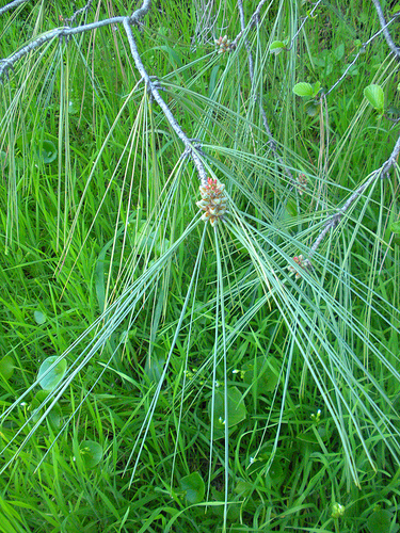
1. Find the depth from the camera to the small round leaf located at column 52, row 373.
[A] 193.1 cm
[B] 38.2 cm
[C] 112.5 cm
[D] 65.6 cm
[D] 65.6 cm
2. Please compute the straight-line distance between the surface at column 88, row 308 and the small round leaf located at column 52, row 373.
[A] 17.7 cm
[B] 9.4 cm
[B] 9.4 cm
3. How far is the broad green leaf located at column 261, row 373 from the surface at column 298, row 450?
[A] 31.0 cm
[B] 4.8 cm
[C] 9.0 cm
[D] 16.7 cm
[C] 9.0 cm
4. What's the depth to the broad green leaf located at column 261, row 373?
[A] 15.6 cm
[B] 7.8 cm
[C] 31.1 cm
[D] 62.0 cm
[D] 62.0 cm
